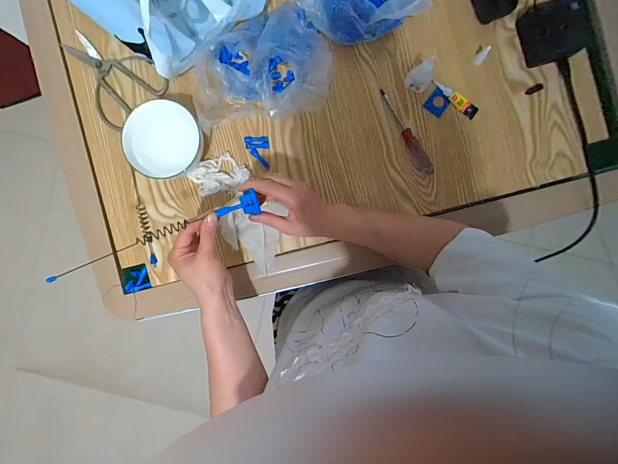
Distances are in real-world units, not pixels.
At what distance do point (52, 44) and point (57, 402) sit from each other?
5.738 ft

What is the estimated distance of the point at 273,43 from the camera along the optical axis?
15.52 inches

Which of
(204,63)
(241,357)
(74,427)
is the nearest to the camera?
(241,357)

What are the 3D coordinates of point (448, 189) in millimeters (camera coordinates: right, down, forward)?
(219, -66, 476)

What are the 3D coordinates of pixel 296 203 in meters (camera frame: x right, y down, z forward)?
(-0.016, -0.035, 0.377)

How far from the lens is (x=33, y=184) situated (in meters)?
1.392

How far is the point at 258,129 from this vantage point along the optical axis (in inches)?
19.17

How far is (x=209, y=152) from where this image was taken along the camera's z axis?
19.16 inches

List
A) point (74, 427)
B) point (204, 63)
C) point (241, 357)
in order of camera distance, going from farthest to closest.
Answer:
point (74, 427), point (204, 63), point (241, 357)

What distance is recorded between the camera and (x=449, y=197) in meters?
0.478

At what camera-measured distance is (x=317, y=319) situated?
482mm

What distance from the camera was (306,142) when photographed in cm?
48.3

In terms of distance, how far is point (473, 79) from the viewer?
0.474 meters

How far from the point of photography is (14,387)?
1.494 metres

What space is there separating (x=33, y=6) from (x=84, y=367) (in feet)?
5.330

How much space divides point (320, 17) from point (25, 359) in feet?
6.645

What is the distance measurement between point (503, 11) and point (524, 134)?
18.3 centimetres

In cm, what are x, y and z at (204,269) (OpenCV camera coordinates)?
(-12.8, 4.6, 36.9)

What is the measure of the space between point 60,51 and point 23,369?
170.2 centimetres

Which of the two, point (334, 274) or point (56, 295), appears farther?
point (56, 295)

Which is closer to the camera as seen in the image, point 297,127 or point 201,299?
point 201,299

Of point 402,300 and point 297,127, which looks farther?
point 297,127

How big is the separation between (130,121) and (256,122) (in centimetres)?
18.0
